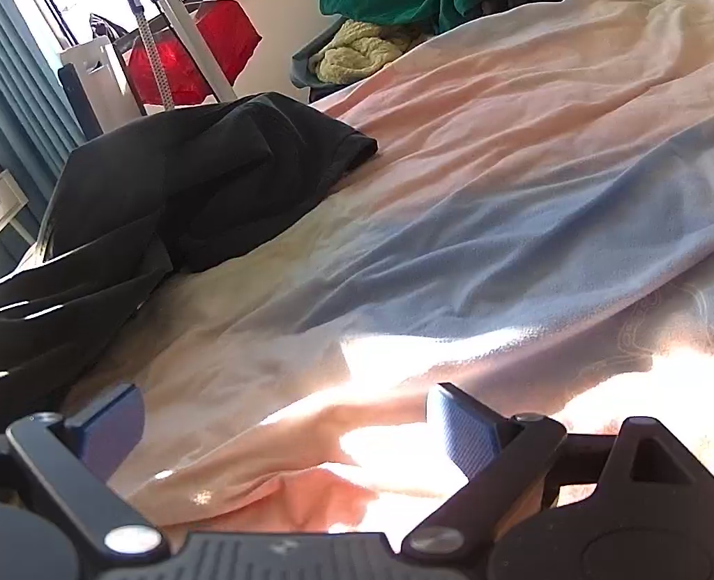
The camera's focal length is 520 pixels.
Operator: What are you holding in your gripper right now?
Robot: My gripper is open and isn't holding anything.
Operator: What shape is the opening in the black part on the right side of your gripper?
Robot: Roughly triangular
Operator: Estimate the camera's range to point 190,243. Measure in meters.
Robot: ~0.453 m
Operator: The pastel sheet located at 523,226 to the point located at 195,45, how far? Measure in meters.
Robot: ~1.016 m
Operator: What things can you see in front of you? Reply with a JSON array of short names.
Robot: ["pastel bed sheet", "black cloth", "red bag-like item", "blue curtain", "green cloth", "pale yellow knitted fabric", "white frame", "gripper fingers"]
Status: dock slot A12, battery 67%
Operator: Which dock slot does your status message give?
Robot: A12
